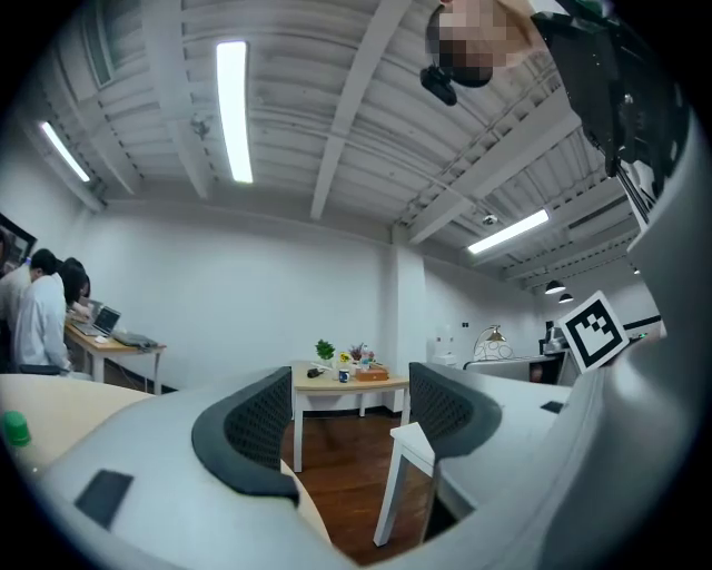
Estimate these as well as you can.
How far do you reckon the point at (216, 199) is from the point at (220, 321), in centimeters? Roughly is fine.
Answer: 176 cm.
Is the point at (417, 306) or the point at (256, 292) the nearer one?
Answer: The point at (256, 292).
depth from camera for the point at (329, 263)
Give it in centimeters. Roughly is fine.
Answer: 247 cm.
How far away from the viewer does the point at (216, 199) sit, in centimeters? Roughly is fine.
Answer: 194 cm.
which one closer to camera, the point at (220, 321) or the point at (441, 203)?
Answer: The point at (220, 321).
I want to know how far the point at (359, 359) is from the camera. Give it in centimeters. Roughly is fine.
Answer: 193 cm.
